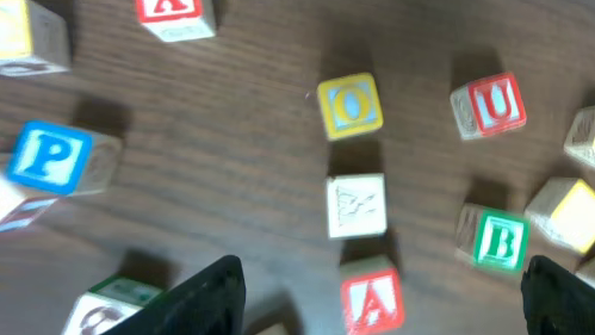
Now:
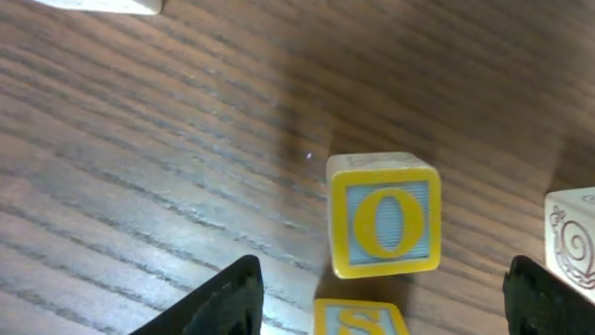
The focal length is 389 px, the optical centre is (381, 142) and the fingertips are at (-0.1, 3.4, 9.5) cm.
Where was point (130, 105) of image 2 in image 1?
[209, 85]
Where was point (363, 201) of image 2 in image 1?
[337, 95]
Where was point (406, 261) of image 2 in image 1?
[364, 123]
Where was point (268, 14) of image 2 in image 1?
[272, 24]
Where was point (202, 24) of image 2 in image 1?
[237, 37]
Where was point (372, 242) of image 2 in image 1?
[345, 115]
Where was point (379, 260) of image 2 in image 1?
[351, 124]
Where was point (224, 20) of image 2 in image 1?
[249, 32]
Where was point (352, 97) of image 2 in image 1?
[324, 59]
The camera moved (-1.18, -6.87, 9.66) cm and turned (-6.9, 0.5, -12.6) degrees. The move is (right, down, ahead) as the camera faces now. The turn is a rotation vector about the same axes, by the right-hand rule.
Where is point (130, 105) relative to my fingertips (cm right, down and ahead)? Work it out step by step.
In image 1: (209, 85)
Lens distortion: small
Without the rotation = (209, 85) rotated by (6.9, -0.5, 12.6) degrees = (222, -2)
Parallax in y = -2 - 105 = -107 px
Pixels from centre = -2 - 142 = -144 px
Depth = (focal length * move down - pixels from centre * move ahead) / parallax = (389 * (-6.87) - (-144) * 9.66) / (-107) = (-2672.43 - (-1391.04)) / (-107) = -1281.39 / (-107) = 12.0 cm
Right of the camera = (x - centre x) * depth / focal length = (130 - 381) * 12.0 / 389 = -7.7 cm
Down from the camera = (y - centre y) * depth / focal length = (105 - 142) * 12.0 / 389 = -1.1 cm
From the fingertips = (right, down, depth) - fingertips = (-7.7, -1.1, 12.0) - (-0.1, 3.4, 9.5) = (-7.6, -4.5, 2.5) cm
Between the fingers? no
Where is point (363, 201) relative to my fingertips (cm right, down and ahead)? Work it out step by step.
In image 1: (337, 95)
Lens distortion: small
Without the rotation = (337, 95) rotated by (6.9, -0.5, 12.6) degrees = (349, 38)
Parallax in y = 38 - 201 = -163 px
Pixels from centre = 38 - 142 = -104 px
Depth = (focal length * move down - pixels from centre * move ahead) / parallax = (389 * (-6.87) - (-104) * 9.66) / (-163) = (-2672.43 - (-1004.64)) / (-163) = -1667.79 / (-163) = 10.2 cm
Right of the camera = (x - centre x) * depth / focal length = (363 - 381) * 10.2 / 389 = -0.5 cm
Down from the camera = (y - centre y) * depth / focal length = (201 - 142) * 10.2 / 389 = 1.5 cm
From the fingertips = (right, down, depth) - fingertips = (-0.5, 1.5, 10.2) - (-0.1, 3.4, 9.5) = (-0.4, -1.9, 0.7) cm
Between the fingers? maybe
